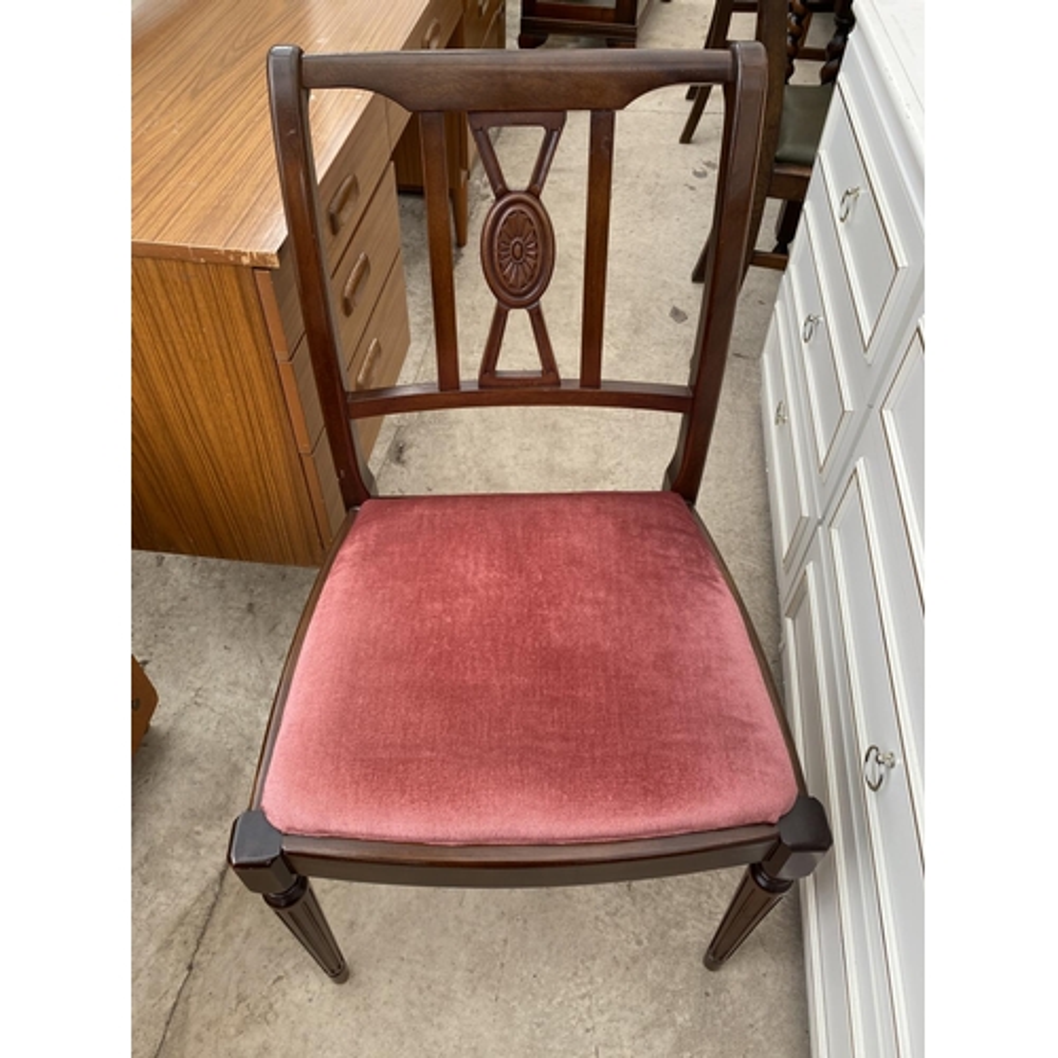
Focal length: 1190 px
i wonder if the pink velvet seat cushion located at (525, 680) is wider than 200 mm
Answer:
Yes.
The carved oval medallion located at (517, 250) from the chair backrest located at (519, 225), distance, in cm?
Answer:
2.7 cm.
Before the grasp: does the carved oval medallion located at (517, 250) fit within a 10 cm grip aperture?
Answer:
Yes.
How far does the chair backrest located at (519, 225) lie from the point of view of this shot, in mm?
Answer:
1172 mm.
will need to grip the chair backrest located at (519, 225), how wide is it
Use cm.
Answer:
43.5 cm.
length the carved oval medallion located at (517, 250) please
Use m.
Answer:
0.116 m.
